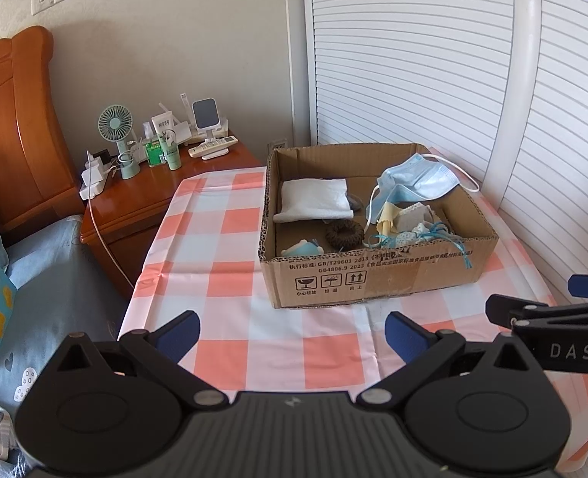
What's the extra depth of the spot at x=193, y=174 beyond the spot at x=223, y=248 in inches? Tell me briefly.
=> That's about 11.3 in.
Can you see whether the spot at x=482, y=168 or the spot at x=190, y=358 is farther from the camera? Tell me briefly.
=> the spot at x=482, y=168
I wonder if the spot at x=487, y=180 is further away from the camera than the spot at x=376, y=421. (yes/no)
=> Yes.
what is distance of the spot at x=69, y=296 to the camera
Report lengths in inches. Tell me briefly.
=> It's about 17.4 in away.
Q: distance between the spot at x=482, y=168 and the spot at x=487, y=180 in inches? Tell me briefly.
=> Somewhere around 2.3 in.
